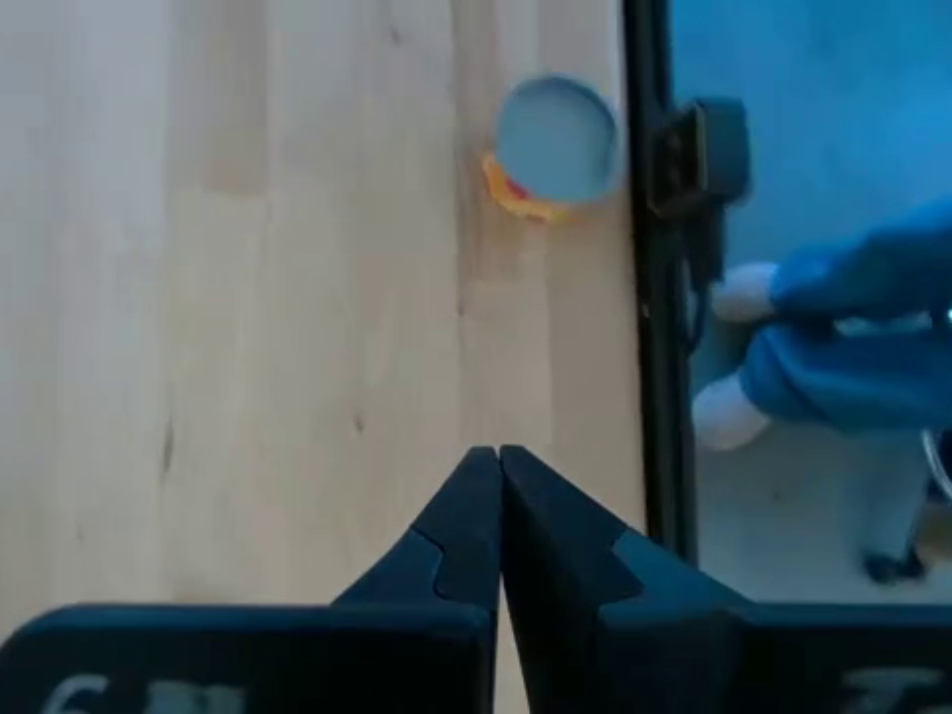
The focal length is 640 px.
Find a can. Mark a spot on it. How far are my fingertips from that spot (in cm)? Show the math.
Where the fingertips would meet: pixel (489, 476), depth ≈ 11.0 cm
Can: pixel (554, 145), depth ≈ 31.0 cm
Ahead = object depth - fingertip depth = 31.0 - 11.0 = 20.0 cm
Right of the fingertips ≈ 5.0 cm
Down from the fingertips ≈ -12.5 cm
Distance = √(ahead² + right² + down²) = √(20.0² + 5.0² + (-12.5)²) = 24.1 cm
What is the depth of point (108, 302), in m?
0.30
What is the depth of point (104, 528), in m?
0.29
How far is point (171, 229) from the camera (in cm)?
30.5
